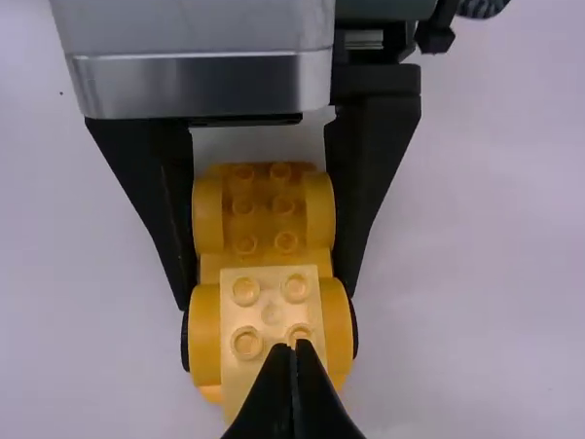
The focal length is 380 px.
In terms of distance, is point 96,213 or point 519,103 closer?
point 96,213

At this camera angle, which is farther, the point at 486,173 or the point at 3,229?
the point at 486,173

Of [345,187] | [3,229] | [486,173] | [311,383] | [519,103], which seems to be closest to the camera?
[311,383]

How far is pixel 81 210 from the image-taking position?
17.4cm

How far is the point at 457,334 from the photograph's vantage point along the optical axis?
0.529 feet

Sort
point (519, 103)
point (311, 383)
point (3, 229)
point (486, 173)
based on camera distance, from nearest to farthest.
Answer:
point (311, 383) < point (3, 229) < point (486, 173) < point (519, 103)

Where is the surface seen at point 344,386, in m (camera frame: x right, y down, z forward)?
(0.020, 0.066, 0.149)

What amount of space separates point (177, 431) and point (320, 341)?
0.220 feet

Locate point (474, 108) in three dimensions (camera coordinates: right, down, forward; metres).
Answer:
(0.104, -0.063, 0.218)

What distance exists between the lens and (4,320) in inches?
5.93

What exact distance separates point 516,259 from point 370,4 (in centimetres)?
14.3

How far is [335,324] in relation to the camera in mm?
122

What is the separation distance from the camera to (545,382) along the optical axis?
155 millimetres

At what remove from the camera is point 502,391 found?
0.152 m

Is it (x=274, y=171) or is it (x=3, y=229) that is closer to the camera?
(x=274, y=171)

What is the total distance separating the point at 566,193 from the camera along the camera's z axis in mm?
197

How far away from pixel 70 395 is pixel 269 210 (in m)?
0.102

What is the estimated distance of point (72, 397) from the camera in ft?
0.461

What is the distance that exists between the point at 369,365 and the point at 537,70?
0.210 m

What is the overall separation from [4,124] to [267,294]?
0.563 ft

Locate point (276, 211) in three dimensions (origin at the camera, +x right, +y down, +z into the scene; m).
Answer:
(-0.006, -0.003, 0.142)

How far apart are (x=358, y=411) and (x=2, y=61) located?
0.836ft

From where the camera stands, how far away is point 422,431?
0.472 feet
